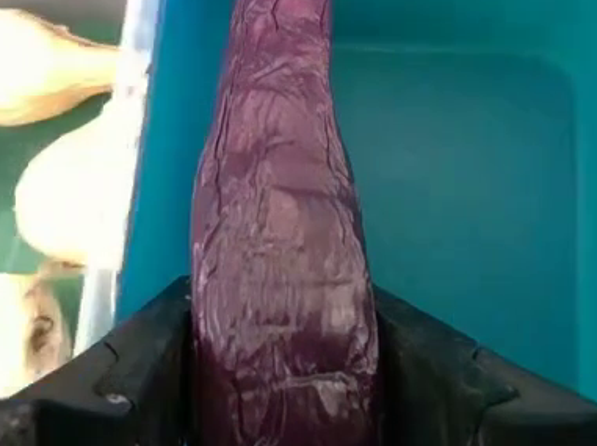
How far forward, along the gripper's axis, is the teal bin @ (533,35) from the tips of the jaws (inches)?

The gripper's remaining advance to be level with the teal bin is 2.8 inches.

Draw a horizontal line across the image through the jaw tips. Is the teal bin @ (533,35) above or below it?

In the image, the teal bin @ (533,35) is above the jaw tips.

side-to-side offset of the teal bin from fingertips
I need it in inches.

Seen from the wrist camera, the teal bin is offset from the fingertips by 3.3 inches right.

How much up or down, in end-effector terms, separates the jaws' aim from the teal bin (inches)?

In the end effector's frame, the teal bin's up/down displacement from the approach line is 2.1 inches up.

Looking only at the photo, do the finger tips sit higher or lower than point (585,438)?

The finger tips are higher in the photo.

